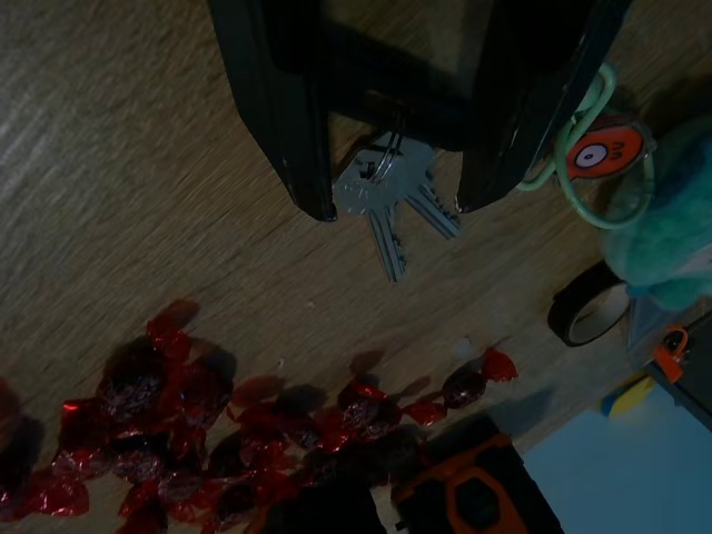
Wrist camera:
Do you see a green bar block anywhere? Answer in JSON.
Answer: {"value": false}
Give me the depth of the keys. [cm] Answer in JSON.
Answer: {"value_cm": 12.8}
Give the depth of the surface at (128,27) relative to the camera. [cm] Answer in JSON.
Answer: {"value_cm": 8.3}
